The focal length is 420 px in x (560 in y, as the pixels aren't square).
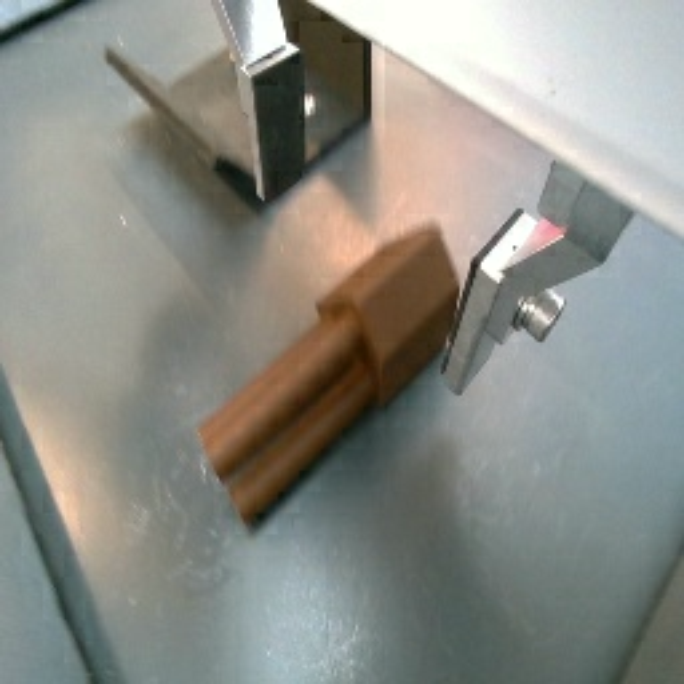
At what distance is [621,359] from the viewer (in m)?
0.170

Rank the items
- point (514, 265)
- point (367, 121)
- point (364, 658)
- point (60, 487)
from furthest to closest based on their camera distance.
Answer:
point (367, 121)
point (60, 487)
point (364, 658)
point (514, 265)

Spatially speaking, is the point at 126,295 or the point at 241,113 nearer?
the point at 126,295

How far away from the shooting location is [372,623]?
5.28 inches

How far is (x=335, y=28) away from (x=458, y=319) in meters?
0.176

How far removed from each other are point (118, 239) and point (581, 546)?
0.780ft

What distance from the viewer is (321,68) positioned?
259mm

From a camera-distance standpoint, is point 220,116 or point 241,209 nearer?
point 241,209

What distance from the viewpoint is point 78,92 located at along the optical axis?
0.987 ft

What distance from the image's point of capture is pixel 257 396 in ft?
0.448

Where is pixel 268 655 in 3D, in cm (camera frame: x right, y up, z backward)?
(-2.1, -7.4, -13.2)

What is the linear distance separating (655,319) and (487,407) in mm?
82

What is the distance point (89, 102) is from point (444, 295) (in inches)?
10.99

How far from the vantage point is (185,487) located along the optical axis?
0.525ft

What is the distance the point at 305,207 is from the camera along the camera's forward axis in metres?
0.226

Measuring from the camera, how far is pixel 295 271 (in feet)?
0.673

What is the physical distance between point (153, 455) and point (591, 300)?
0.634ft

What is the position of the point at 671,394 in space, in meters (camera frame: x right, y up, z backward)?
(0.131, -0.014, -0.161)

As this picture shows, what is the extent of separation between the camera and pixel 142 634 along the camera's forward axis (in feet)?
0.453

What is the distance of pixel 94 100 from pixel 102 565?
10.00 inches

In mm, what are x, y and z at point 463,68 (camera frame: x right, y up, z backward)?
(23, 37, -74)

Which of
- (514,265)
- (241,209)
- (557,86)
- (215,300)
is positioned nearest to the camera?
(557,86)

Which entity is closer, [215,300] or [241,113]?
[215,300]
